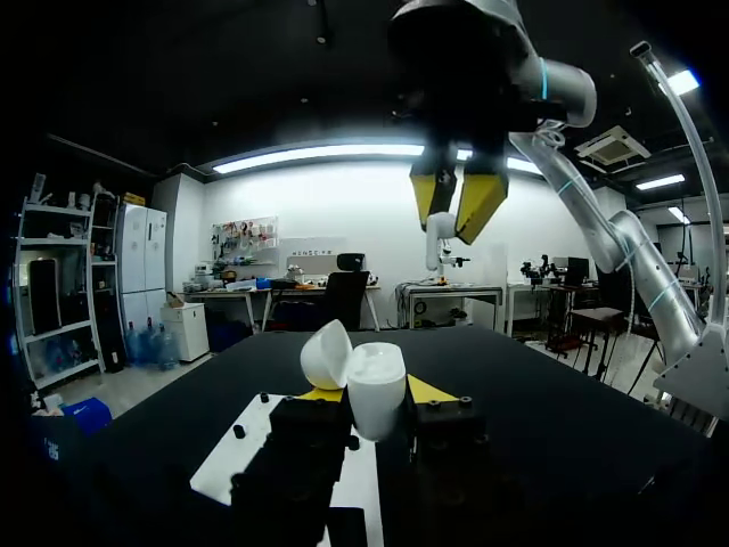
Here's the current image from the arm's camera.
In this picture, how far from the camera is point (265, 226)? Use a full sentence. Looking through the camera, point (265, 226) is about 2.99 metres away.
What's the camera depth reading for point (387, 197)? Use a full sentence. In this image, the depth of point (387, 197) is roughly 3.08 metres.
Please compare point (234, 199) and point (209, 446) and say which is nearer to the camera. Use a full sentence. In the comparison between point (234, 199) and point (209, 446), the closer to the camera is point (209, 446).
